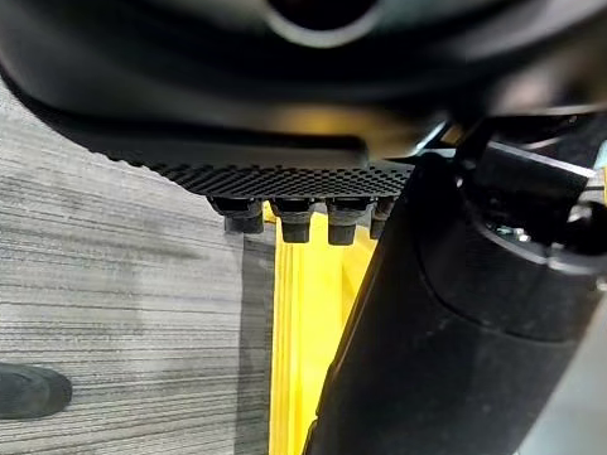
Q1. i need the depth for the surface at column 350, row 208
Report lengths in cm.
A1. Somewhere near 13.9 centimetres.

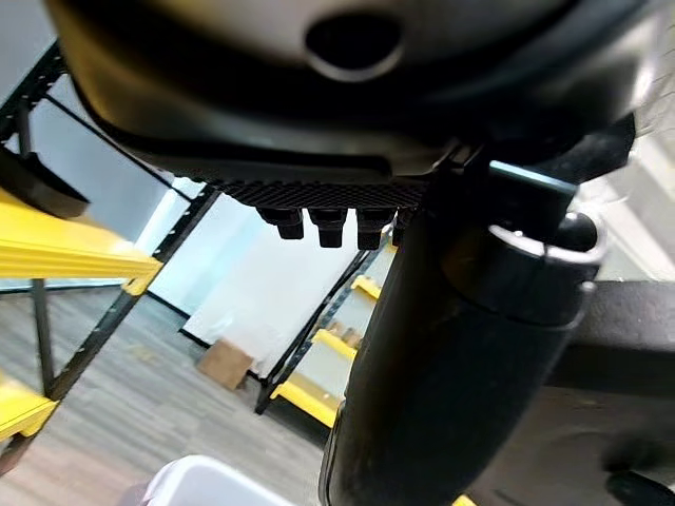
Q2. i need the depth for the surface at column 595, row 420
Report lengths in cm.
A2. Somewhere near 14.7 centimetres.

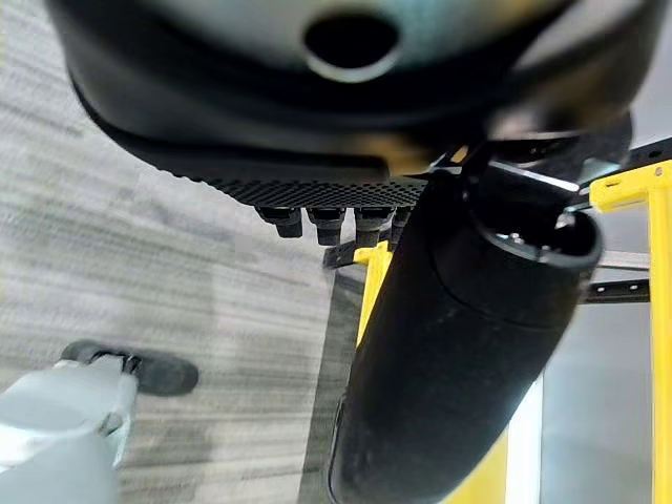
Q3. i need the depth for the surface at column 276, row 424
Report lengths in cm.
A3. Somewhere near 63.2 centimetres.

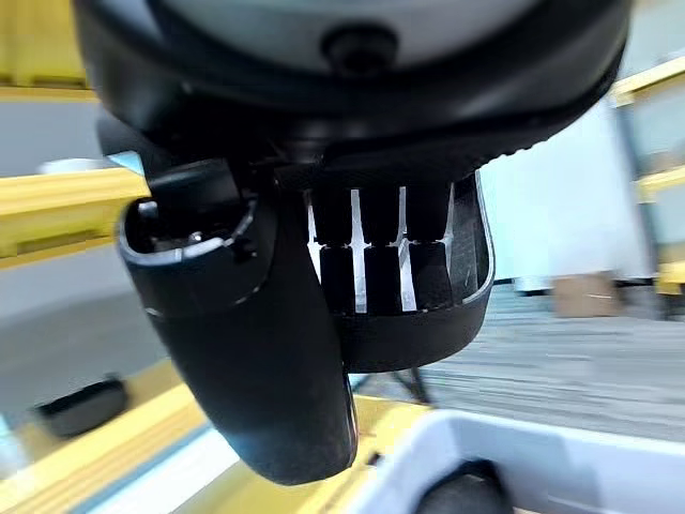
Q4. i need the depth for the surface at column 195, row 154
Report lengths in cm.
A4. Somewhere near 6.0 centimetres.

